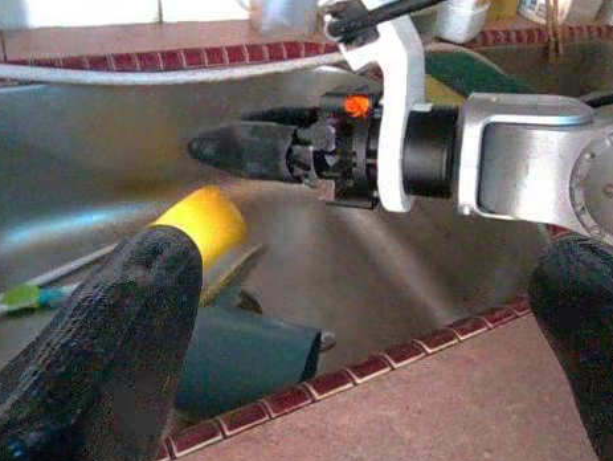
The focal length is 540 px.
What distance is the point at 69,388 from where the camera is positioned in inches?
2.43

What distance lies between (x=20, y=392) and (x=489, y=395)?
0.21 metres

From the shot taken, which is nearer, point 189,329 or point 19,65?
point 189,329

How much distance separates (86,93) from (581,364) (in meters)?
0.42

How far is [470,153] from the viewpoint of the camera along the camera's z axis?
239 mm

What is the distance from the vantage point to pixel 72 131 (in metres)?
0.43

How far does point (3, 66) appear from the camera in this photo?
0.39m

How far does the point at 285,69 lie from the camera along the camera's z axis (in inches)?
18.51

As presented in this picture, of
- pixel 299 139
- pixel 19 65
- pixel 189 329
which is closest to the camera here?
pixel 189 329

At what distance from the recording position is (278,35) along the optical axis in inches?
19.63

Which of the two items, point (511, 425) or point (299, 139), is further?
point (299, 139)

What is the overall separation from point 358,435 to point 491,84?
0.32 m

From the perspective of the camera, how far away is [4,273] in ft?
1.41

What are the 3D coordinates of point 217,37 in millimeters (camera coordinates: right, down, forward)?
(-80, -176, 487)

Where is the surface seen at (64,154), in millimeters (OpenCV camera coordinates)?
(-197, -62, 441)

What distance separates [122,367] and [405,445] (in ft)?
0.54

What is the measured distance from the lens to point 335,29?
0.24 meters

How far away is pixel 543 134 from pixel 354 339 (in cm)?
26.3

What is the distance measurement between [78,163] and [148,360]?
1.363 feet

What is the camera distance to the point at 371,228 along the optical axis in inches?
20.53

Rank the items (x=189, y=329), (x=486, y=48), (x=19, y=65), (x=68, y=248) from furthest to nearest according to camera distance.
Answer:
(x=486, y=48)
(x=68, y=248)
(x=19, y=65)
(x=189, y=329)

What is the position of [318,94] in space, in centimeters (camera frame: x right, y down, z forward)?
(1.2, -12.8, 50.2)
